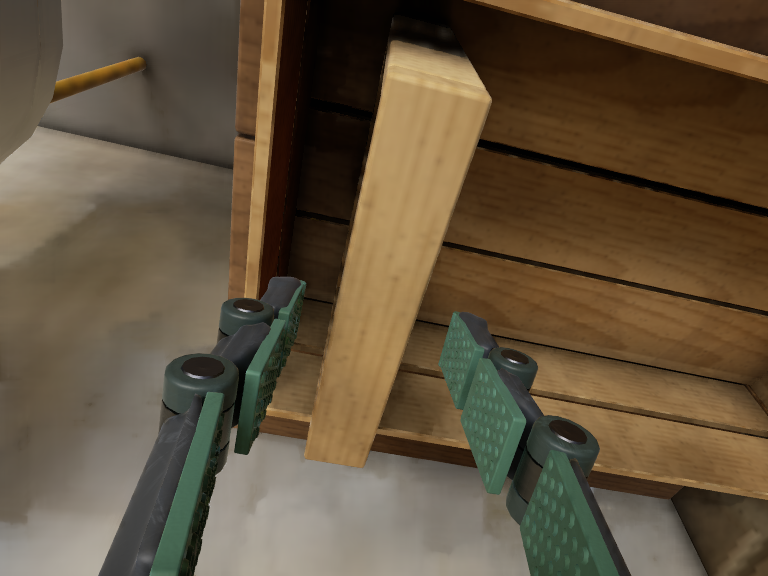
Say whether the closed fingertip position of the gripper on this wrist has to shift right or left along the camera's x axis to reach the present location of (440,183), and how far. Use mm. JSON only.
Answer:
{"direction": "right", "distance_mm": 21}

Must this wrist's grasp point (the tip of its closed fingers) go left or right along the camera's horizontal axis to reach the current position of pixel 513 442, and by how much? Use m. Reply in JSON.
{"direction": "right", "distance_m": 0.036}

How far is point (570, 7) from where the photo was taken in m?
0.159

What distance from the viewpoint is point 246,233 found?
347mm

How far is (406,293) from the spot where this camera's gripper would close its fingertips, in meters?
0.024

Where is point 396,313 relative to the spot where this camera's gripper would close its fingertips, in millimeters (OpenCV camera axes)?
(8, -11, 15)

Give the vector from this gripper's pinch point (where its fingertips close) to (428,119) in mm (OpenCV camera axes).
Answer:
(16, -71, -29)

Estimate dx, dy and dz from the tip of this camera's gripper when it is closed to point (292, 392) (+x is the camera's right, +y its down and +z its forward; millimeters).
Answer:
(-55, 45, 129)

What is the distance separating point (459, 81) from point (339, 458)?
0.183 m

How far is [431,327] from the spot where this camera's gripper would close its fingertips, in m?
0.217

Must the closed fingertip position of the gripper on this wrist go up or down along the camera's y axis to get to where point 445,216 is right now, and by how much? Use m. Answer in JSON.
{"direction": "up", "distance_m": 0.045}

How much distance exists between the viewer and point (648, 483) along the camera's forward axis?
0.516 meters

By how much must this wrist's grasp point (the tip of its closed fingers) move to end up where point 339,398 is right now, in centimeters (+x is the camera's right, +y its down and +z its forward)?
(-1.7, 2.9, 4.5)

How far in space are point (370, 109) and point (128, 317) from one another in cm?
50.9

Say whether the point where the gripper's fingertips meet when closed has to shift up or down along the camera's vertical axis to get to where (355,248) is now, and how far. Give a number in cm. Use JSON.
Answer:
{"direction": "up", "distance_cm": 3.5}

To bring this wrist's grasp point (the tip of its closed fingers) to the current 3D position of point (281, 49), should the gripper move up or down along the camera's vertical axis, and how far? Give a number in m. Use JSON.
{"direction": "up", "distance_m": 0.107}

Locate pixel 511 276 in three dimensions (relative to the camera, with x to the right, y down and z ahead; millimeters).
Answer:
(95, -9, 352)

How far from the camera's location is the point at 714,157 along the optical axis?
0.296m

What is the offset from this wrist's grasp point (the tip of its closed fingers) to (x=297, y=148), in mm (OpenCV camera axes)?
(-46, -100, 100)

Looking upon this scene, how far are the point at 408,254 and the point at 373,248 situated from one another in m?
0.013
